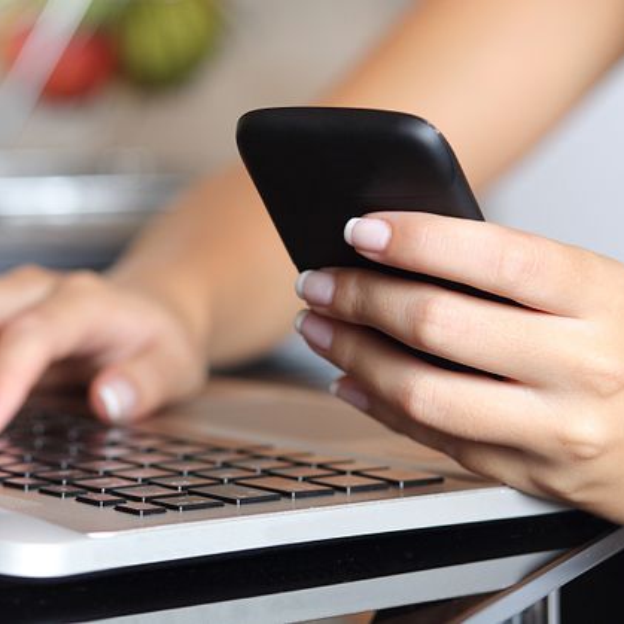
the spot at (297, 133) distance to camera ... 0.56 meters
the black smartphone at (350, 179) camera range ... 0.56 meters
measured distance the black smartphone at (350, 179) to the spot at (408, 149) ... 0.03 meters
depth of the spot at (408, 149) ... 0.54 meters
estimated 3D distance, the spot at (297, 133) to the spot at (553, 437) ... 0.11 meters
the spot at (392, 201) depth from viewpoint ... 0.56 meters
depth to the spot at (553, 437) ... 0.58 meters
